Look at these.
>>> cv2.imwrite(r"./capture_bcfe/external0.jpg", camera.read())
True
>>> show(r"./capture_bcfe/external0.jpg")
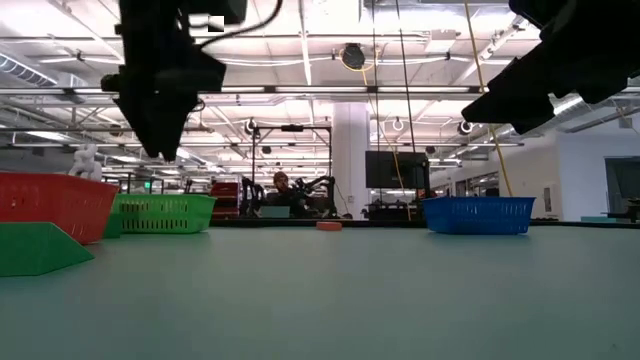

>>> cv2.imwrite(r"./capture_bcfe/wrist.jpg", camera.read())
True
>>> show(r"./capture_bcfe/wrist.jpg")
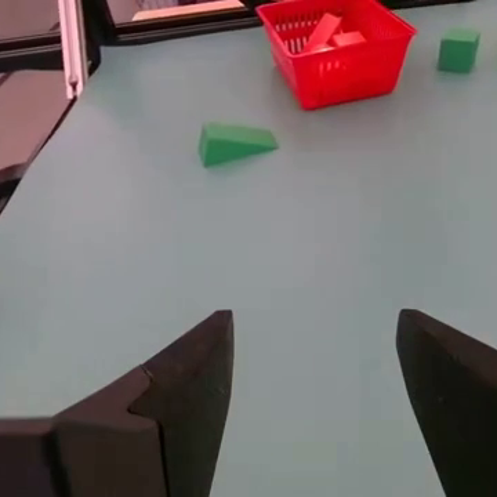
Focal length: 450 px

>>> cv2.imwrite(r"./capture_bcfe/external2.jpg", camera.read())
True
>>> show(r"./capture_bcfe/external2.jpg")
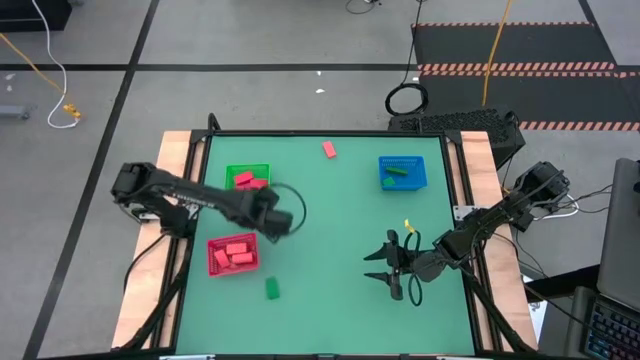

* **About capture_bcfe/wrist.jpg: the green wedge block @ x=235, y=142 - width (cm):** 3.0
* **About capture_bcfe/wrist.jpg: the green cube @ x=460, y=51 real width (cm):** 3.2
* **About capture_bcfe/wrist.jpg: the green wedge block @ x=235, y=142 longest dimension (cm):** 6.0
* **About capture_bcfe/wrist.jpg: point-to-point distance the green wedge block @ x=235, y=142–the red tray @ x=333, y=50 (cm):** 11.1
